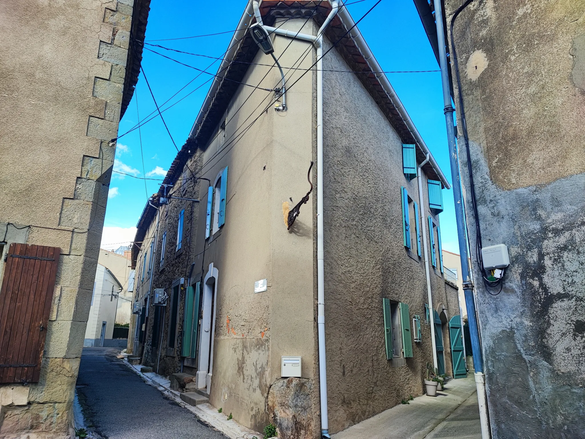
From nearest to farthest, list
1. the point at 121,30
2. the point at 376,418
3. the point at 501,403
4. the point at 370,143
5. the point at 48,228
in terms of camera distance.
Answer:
the point at 501,403 < the point at 48,228 < the point at 121,30 < the point at 376,418 < the point at 370,143

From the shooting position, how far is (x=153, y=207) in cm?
1731

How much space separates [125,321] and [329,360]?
3472 centimetres

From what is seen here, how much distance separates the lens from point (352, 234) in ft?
23.3

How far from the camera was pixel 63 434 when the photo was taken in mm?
4230

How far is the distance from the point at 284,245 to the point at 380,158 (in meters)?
4.04

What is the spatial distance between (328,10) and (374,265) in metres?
4.66

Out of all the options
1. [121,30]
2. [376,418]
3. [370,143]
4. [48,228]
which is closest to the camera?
[48,228]

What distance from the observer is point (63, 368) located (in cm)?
436

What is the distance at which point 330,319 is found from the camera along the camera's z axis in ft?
19.7

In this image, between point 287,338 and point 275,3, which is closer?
point 287,338

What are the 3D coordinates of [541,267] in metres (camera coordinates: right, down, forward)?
(2.03, 0.39, 3.30)

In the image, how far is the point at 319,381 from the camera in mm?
5492

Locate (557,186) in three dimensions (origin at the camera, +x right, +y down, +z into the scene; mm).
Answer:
(2179, -269, 3338)

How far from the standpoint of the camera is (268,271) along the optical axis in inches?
234

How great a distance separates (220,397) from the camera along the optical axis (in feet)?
22.3

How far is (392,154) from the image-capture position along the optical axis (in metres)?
9.87

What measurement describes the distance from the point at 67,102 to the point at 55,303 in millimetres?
2433

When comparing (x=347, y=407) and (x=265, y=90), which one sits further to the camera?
(x=265, y=90)

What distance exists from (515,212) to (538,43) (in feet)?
5.20

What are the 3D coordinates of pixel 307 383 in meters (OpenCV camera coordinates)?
(0.20, 2.15, 5.32)

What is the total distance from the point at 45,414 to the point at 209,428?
2.25 meters

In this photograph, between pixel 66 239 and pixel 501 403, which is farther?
pixel 66 239
